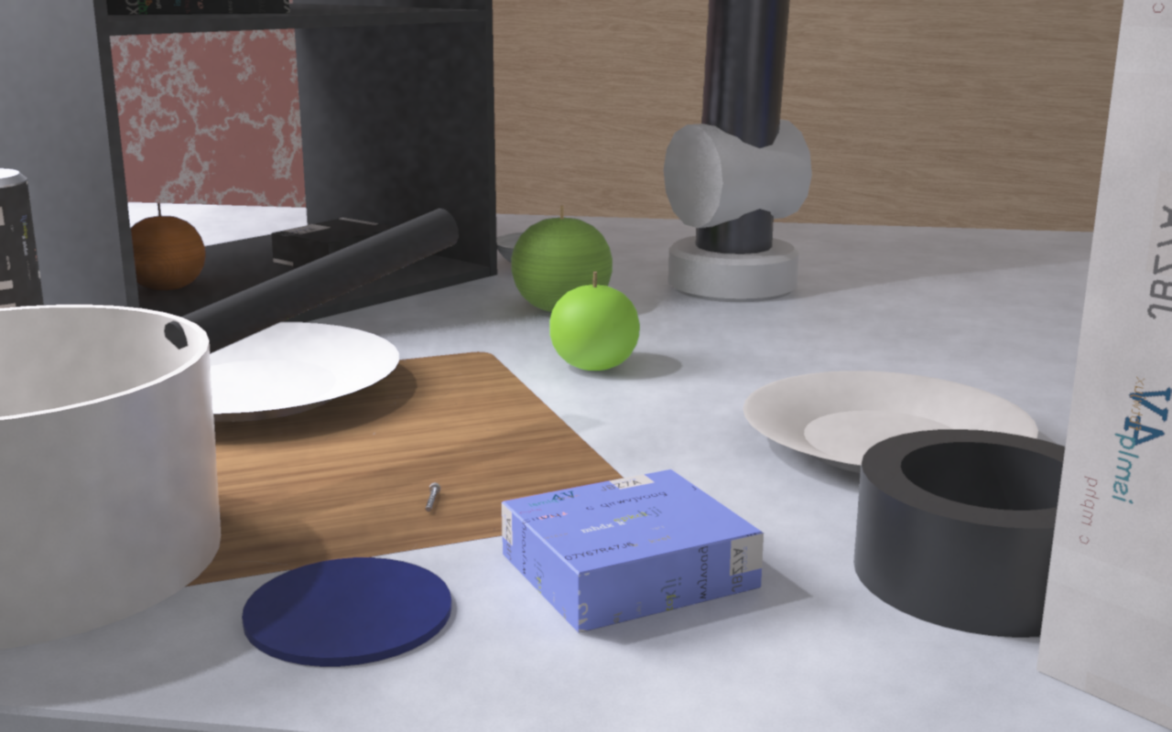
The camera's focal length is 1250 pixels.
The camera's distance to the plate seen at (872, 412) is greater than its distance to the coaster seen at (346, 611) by 23 centimetres.
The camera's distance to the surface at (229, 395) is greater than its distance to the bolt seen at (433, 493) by 14 centimetres.
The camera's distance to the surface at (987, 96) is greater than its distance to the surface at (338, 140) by 187 centimetres.
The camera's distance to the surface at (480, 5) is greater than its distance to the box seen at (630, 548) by 50 centimetres.
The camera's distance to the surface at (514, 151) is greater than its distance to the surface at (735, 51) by 296 centimetres.
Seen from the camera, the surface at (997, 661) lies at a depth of 48 centimetres.
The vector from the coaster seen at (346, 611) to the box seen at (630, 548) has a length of 12 centimetres.
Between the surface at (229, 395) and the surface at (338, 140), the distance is 47 centimetres.
